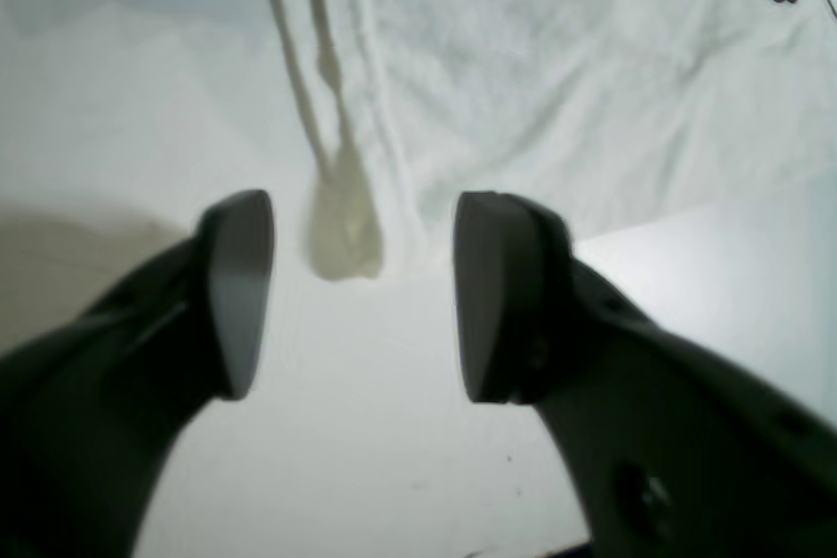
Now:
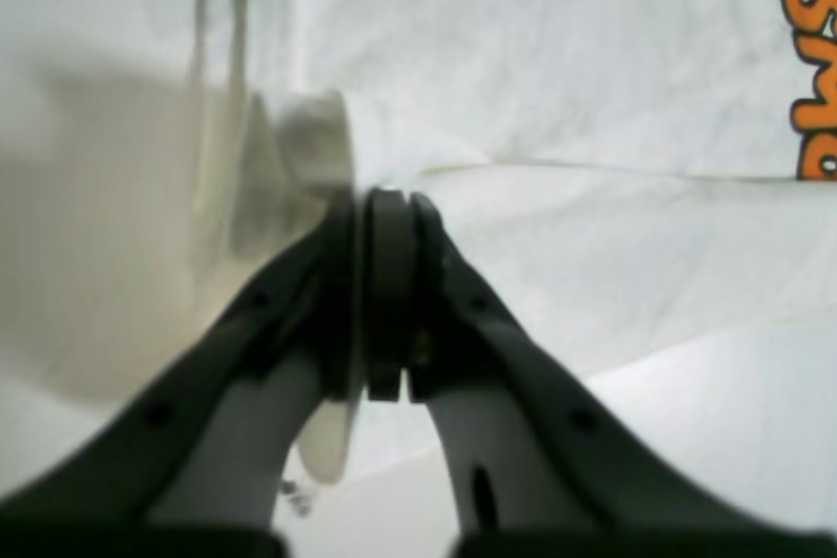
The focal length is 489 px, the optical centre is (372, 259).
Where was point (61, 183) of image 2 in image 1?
out of view
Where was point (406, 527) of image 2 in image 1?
[347, 381]
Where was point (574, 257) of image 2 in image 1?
[477, 92]
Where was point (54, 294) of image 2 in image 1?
out of view
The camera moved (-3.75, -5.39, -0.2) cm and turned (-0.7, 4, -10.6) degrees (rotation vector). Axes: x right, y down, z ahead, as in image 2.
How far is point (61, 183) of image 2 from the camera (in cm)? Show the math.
Same point in image 1: out of view, so can't triangulate
Estimated depth ≈ 12.6 cm
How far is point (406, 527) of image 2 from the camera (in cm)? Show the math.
Same point in image 1: (347, 381)
Lens distortion: small
Without the rotation = (347, 381) rotated by (0.7, -4, 10.6) degrees = (291, 366)
Parallax in y = 366 - 527 = -161 px
Pixels from centre = 366 - 259 = 107 px
Depth = (focal length × move down - pixels from centre × move ahead) / parallax = (489 × (-5.39) - 107 × (-0.2)) / (-161) = (-2635.71 - (-21.4)) / (-161) = -2614.31 / (-161) = 16.2 cm
